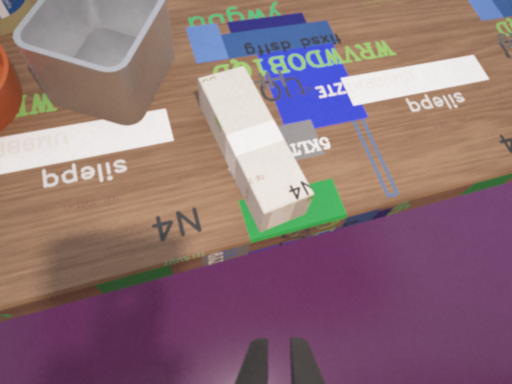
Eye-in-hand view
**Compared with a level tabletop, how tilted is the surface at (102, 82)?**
90 degrees

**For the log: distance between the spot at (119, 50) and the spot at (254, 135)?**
6in

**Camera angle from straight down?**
26 degrees

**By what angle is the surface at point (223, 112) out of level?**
0 degrees

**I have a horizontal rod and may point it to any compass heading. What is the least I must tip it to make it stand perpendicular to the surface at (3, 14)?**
1 degree

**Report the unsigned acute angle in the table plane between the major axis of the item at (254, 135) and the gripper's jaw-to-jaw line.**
65 degrees

